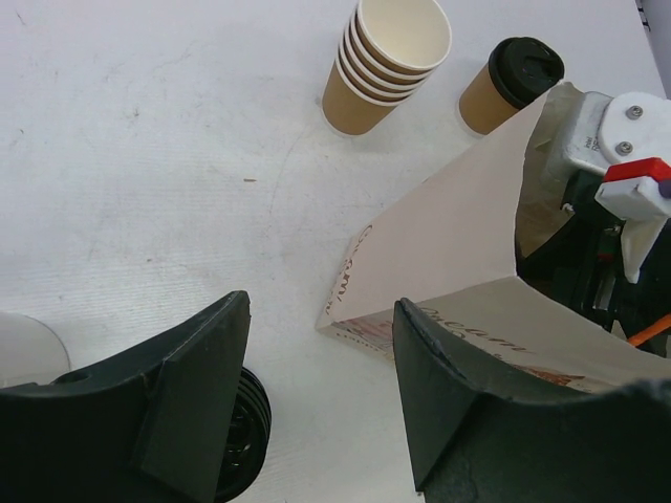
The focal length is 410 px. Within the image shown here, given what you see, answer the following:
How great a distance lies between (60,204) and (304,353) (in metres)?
0.26

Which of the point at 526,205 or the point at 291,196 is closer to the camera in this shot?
the point at 526,205

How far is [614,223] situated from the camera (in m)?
0.19

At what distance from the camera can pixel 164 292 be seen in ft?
1.21

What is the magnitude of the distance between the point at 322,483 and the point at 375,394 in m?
0.10

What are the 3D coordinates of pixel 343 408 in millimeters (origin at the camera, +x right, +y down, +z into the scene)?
(10, 146, 396)

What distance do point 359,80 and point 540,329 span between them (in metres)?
0.26

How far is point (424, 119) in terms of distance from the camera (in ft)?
1.66

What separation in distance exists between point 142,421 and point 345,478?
363 millimetres

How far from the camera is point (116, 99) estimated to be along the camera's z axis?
1.288ft

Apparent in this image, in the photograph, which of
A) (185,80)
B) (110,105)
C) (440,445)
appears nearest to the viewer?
(440,445)

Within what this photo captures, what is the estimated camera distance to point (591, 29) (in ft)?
2.16

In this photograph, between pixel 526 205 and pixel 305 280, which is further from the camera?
pixel 305 280

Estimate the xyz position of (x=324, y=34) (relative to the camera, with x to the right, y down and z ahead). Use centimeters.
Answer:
(-1.1, -26.4, 48.6)

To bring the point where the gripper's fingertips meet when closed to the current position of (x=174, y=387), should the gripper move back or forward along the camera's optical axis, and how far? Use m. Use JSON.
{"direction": "back", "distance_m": 0.066}

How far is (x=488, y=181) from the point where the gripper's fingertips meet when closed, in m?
0.12

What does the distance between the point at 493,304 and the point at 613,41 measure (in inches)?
28.25

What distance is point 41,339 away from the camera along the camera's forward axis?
32.3cm

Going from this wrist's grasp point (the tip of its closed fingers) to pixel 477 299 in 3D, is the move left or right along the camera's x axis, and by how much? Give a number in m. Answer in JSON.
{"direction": "right", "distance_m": 0.074}

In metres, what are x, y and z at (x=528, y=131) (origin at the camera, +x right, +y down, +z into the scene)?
(0.091, -0.058, 0.190)

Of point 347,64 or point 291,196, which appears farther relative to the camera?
point 291,196

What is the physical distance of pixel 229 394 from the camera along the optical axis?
125mm

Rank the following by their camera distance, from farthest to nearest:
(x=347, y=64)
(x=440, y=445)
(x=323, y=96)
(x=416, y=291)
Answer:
(x=323, y=96) > (x=347, y=64) > (x=416, y=291) > (x=440, y=445)

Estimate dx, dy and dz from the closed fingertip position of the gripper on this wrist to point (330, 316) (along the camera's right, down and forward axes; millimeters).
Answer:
(3, 39, 230)

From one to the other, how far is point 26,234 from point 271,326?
0.728 ft

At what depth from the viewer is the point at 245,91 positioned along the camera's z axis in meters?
0.44

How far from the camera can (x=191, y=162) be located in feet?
1.32
